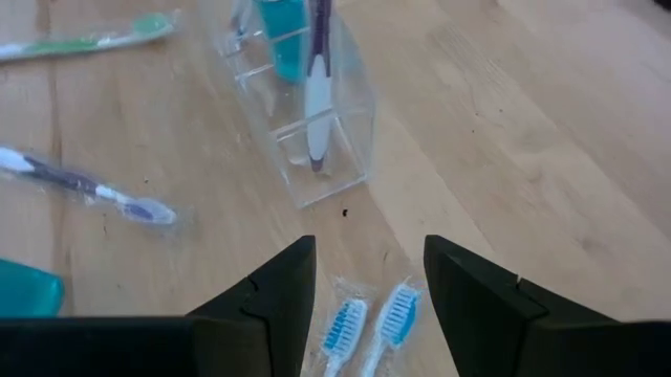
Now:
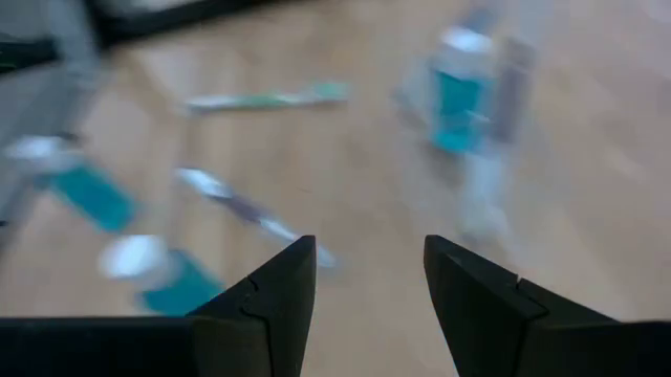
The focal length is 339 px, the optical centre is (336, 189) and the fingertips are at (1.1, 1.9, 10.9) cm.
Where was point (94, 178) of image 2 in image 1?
out of view
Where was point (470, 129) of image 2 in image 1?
[301, 55]
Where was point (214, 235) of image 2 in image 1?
[32, 217]
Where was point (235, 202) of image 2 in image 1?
[54, 173]
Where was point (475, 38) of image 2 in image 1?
out of view
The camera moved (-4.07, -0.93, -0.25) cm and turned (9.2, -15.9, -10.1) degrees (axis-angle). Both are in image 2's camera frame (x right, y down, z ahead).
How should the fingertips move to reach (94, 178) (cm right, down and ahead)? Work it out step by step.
In image 1: out of view, so can't triangulate
Estimated depth ≈ 26.9 cm
Right of the camera ≈ -19.5 cm
Down from the camera ≈ -0.9 cm
Offset = (right, down, depth) - fingertips = (-19.5, -0.9, 26.9) - (1.1, 1.9, 10.9) = (-20.6, -2.8, 16.0) cm
Between the fingers? no
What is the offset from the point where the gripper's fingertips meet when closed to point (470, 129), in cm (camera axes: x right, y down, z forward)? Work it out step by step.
In image 1: (301, 55)
Lens distortion: small
With the camera's turn undone = (301, 55) rotated by (-9.2, 15.9, 10.1) degrees = (414, 117)
Parallax in x = 414 - 470 = -56 px
Pixels from centre = 414 - 336 = 78 px
Depth = (focal length * move right - pixels from centre * move ahead) / parallax = (339 * (-4.07) - 78 * (-0.25)) / (-56) = (-1379.73 - (-19.5)) / (-56) = -1360.23 / (-56) = 24.3 cm
Right of the camera = (x - centre x) * depth / focal length = (470 - 336) * 24.3 / 339 = 9.6 cm
Down from the camera = (y - centre y) * depth / focal length = (129 - 189) * 24.3 / 339 = -4.3 cm
Offset = (right, down, depth) - fingertips = (9.6, -4.3, 24.3) - (1.1, 1.9, 10.9) = (8.5, -6.2, 13.4) cm
Between the fingers? no
